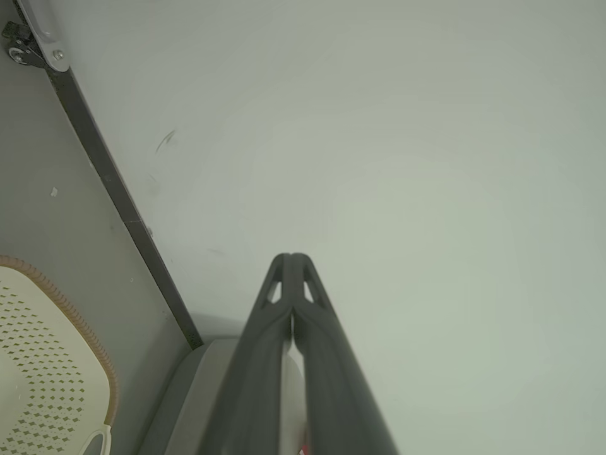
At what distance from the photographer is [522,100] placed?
0.456 meters

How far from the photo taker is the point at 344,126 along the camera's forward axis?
50.4 centimetres

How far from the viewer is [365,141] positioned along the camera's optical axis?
0.517 m

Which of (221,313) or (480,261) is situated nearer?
(480,261)

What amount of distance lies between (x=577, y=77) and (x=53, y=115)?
833 millimetres

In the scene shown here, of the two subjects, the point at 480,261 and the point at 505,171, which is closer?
the point at 505,171

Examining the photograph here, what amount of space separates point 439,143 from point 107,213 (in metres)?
0.643

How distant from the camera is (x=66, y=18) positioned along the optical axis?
42.6 centimetres

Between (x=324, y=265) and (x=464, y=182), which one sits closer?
(x=464, y=182)

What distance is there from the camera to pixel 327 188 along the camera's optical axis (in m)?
0.575

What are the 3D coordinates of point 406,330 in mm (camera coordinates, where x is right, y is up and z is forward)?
(257, -255, 767)

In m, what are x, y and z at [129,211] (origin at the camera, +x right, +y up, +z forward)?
(-0.363, 0.033, 0.632)

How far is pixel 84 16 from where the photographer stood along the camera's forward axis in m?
0.425

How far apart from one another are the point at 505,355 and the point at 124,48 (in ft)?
3.450

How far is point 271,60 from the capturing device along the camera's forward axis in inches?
17.83

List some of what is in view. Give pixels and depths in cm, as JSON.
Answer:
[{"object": "basket", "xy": [19, 354], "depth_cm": 38.5}]

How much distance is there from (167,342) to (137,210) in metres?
0.367

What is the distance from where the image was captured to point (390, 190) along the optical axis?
0.568m
